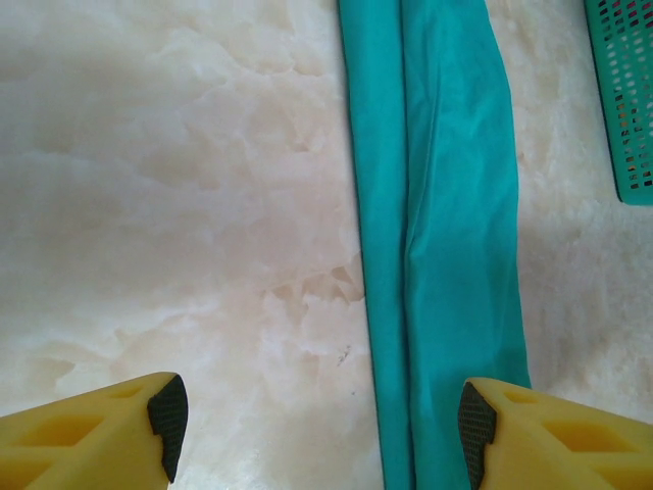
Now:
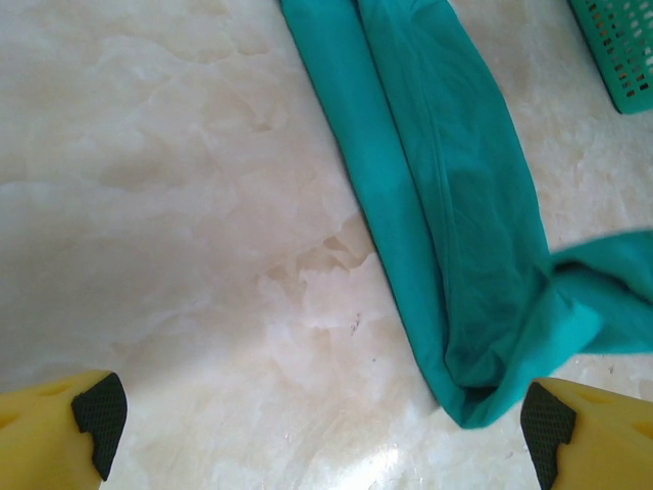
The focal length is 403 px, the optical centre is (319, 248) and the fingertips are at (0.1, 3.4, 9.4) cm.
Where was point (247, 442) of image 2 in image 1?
[221, 451]
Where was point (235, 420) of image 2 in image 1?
[214, 426]
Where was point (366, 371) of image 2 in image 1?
[344, 402]
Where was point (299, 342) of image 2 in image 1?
[289, 362]
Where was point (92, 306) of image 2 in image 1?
[105, 291]
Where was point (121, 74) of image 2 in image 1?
[181, 66]
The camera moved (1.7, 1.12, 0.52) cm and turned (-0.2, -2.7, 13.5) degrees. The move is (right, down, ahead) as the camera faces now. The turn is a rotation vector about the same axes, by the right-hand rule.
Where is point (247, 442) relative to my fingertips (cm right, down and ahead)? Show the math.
Same point in image 1: (221, 451)
Lens distortion: small
Without the rotation = (221, 451) rotated by (0.2, 2.7, -13.5) degrees = (290, 463)
Parallax in x = 290 − 247 = 43 px
Pixels from centre = 290 − 319 = -29 px
Depth = (focal length × move right − pixels from centre × move ahead) / parallax = (403 × 1.7 − (-29) × 0.52) / 43 = (685.1 − (-15.08)) / 43 = 700.18 / 43 = 16.3 cm
Right of the camera = (x − centre x) × depth / focal length = (247 − 319) × 16.3 / 403 = -2.9 cm
Down from the camera = (y − centre y) × depth / focal length = (442 − 248) × 16.3 / 403 = 7.8 cm
From the fingertips = (right, down, depth) − fingertips = (-2.9, 7.8, 16.3) − (0.1, 3.4, 9.4) = (-3.0, 4.4, 6.9) cm
Between the fingers? no
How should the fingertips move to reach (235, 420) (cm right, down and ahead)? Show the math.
Same point in image 1: (214, 426)
Lens distortion: small
Without the rotation = (214, 426) rotated by (0.2, 2.7, -13.5) degrees = (278, 440)
Parallax in x = 278 − 235 = 43 px
Pixels from centre = 278 − 319 = -41 px
Depth = (focal length × move right − pixels from centre × move ahead) / parallax = (403 × 1.7 − (-41) × 0.52) / 43 = (685.1 − (-21.32)) / 43 = 706.42 / 43 = 16.4 cm
Right of the camera = (x − centre x) × depth / focal length = (235 − 319) × 16.4 / 403 = -3.4 cm
Down from the camera = (y − centre y) × depth / focal length = (420 − 248) × 16.4 / 403 = 7.0 cm
From the fingertips = (right, down, depth) − fingertips = (-3.4, 7.0, 16.4) − (0.1, 3.4, 9.4) = (-3.5, 3.6, 7.0) cm
Between the fingers? no
